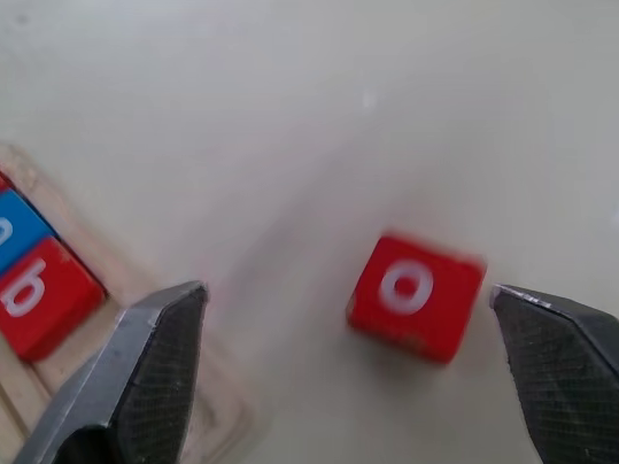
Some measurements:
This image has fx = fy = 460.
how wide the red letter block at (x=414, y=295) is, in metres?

The red letter block at (x=414, y=295) has a width of 0.03 m.

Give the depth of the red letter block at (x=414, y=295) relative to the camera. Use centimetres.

The red letter block at (x=414, y=295) appears at a camera distance of 12 cm.

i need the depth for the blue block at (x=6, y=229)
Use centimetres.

Looking through the camera, the blue block at (x=6, y=229) is about 17 cm away.

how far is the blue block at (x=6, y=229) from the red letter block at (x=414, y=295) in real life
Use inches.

Straight-line distance, the red letter block at (x=414, y=295) to the blue block at (x=6, y=229): 6 in.

